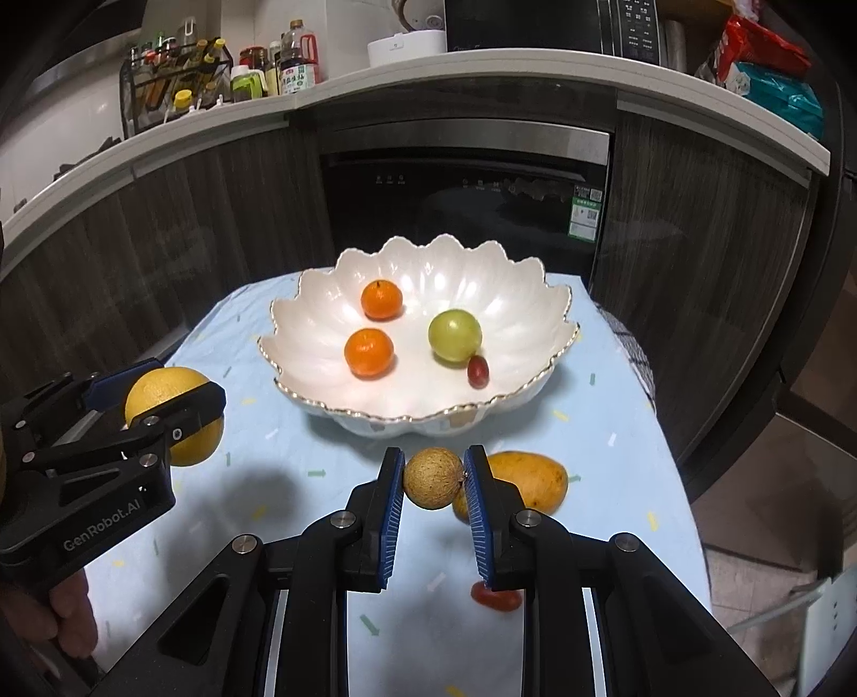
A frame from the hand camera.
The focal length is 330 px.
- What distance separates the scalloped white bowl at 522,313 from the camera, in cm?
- 33.4 cm.
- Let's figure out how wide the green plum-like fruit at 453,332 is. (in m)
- 0.048 m.
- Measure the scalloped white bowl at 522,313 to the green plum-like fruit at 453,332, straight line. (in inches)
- 3.7 in.
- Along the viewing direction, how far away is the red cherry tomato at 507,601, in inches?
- 6.0 in.
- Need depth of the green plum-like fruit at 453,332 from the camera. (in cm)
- 28.7 cm.
